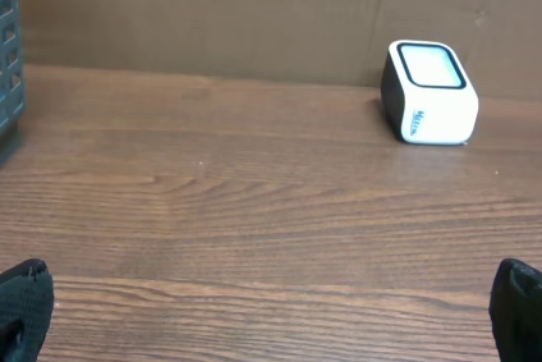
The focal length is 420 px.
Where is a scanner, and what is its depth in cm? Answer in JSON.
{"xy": [430, 95], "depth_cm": 46.6}
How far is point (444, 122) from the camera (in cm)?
47.5
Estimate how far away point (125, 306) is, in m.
0.274
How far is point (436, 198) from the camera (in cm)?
40.2
